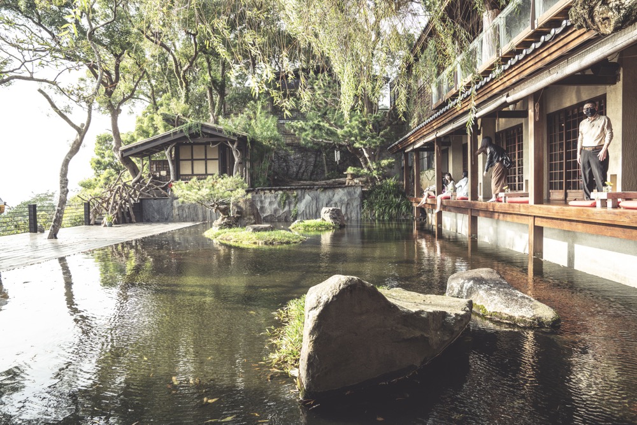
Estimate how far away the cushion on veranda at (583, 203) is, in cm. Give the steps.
Edge pixels: (568, 203), (596, 203)
Physical size ≈ 39.5 cm
Size in pixels = 596 - 568 = 28 px
Focal length ≈ 430 px
Distance from the camera = focal length * physical size / size in pixels = 430 * 39.5 / 28 = 606.6 cm
